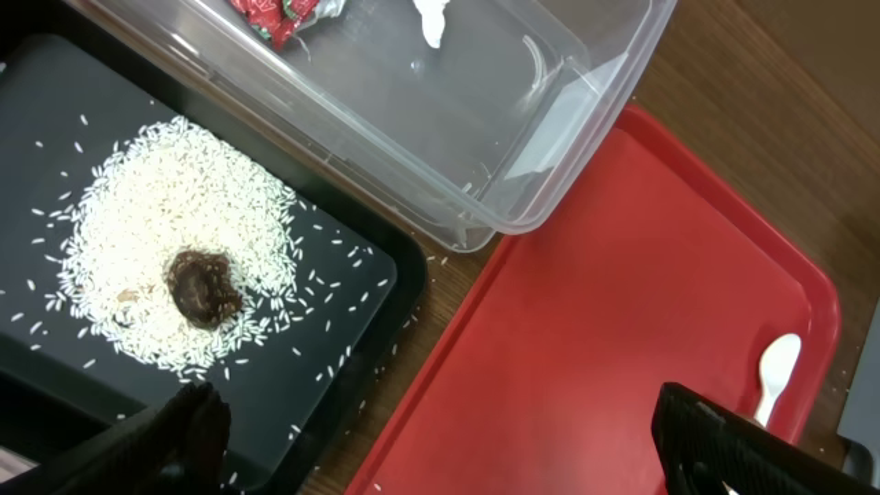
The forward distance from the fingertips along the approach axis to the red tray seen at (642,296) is 221 mm.
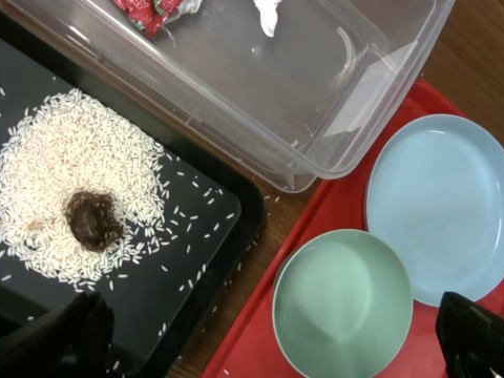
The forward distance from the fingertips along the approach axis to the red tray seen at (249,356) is 124 mm.
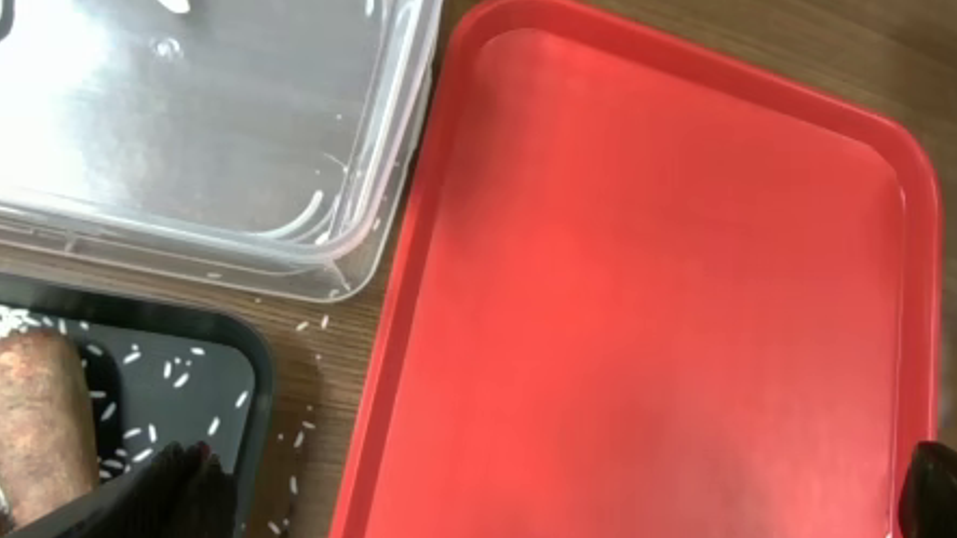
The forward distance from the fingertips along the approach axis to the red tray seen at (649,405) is 199 mm.
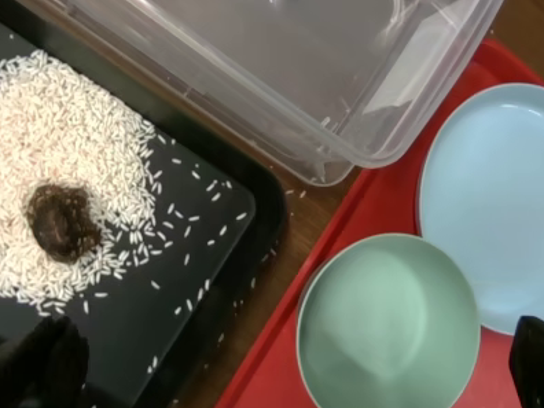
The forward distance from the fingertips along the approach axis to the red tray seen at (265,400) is 124 mm.
